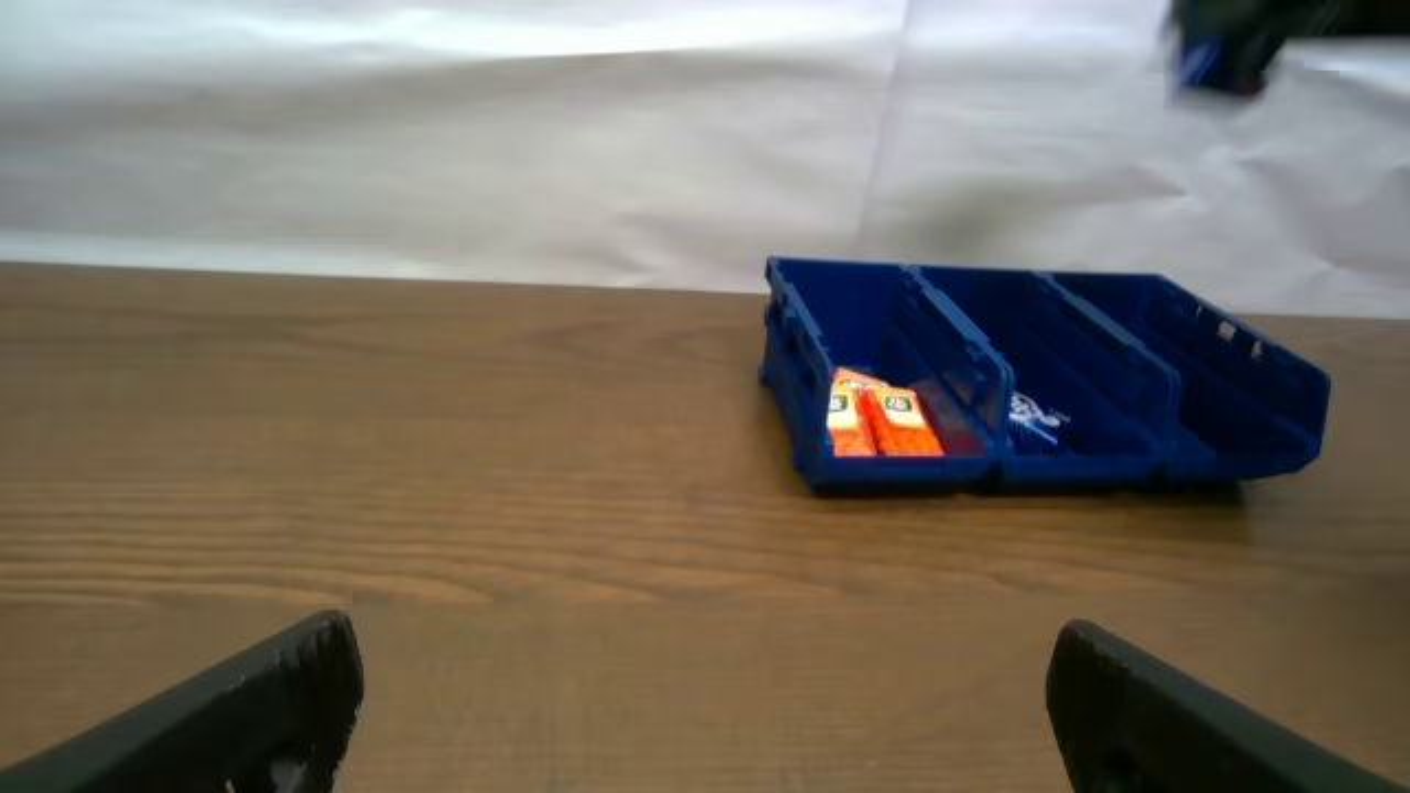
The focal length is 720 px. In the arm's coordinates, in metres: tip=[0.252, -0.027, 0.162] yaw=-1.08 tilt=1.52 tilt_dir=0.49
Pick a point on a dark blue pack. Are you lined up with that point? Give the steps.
Dark blue pack: at (1036, 415)
Spot straight below the gripper: below the picture
Gap right in the picture ≈ 0.206 m
Gap up in the picture ≈ 0.324 m
Picture right, in the arm's axes = (cos(yaw), sin(yaw)) = (cos(-1.08), sin(-1.08)) = (0.471, -0.882)
Picture up, in the arm's axes = (-sin(yaw), cos(yaw)) = (0.882, 0.471)
Move = gap right × picture right + gap up × picture up = 0.206 × (0.471, -0.882) + 0.324 × (0.882, 0.471) = (0.383, -0.029) m
Goal = tip + move = (0.252, -0.027) + (0.383, -0.029) = (0.635, -0.056) m
Distance to move = √(0.383² + (-0.029)²) = 0.384 m
Lined up (within 0.02 m)? 0.384 ≥ 0.02, so no
